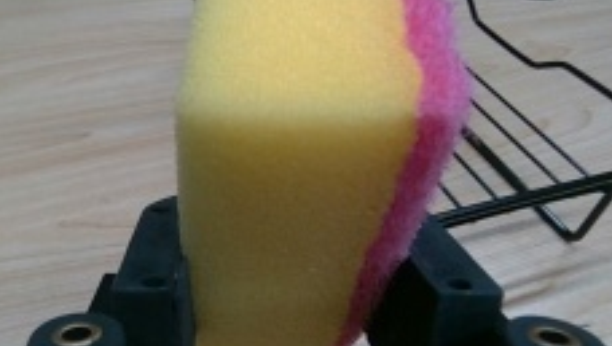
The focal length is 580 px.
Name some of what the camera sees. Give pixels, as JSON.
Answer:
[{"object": "sponge", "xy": [318, 140]}]

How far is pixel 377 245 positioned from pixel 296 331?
0.022 meters

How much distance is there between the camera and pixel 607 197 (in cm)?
26.0

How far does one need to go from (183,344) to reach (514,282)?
21.3 centimetres

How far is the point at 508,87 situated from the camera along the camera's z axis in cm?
38.0

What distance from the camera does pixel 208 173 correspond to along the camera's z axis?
62 millimetres

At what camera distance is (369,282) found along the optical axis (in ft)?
0.253

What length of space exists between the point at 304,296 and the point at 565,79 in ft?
1.196

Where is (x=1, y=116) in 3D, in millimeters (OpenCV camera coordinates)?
(-156, -29, 281)

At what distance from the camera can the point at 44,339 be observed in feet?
0.209

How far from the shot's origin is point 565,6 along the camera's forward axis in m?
0.481

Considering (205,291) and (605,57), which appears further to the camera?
(605,57)

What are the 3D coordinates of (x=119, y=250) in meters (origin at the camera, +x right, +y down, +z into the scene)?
(-0.078, 0.032, 0.233)

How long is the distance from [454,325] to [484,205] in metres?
0.153

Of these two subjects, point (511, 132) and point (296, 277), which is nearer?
point (296, 277)

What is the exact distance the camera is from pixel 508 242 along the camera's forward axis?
27.7 cm

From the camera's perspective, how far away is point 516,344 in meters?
0.071
